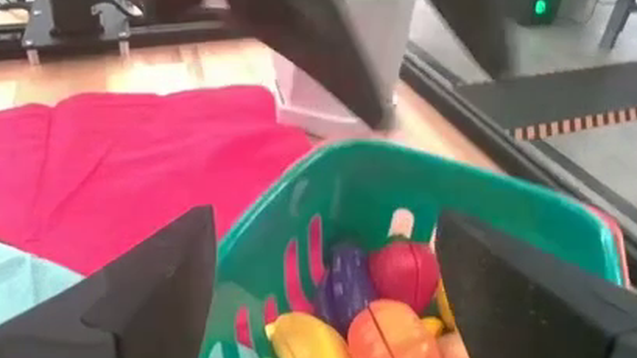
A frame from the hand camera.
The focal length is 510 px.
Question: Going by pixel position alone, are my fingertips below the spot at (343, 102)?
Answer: Yes.

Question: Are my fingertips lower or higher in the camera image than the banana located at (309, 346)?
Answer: In the camera image, the fingertips appear higher than the banana located at (309, 346).

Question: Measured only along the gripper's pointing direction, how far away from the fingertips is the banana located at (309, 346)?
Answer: About 11.4 centimeters, forward only.

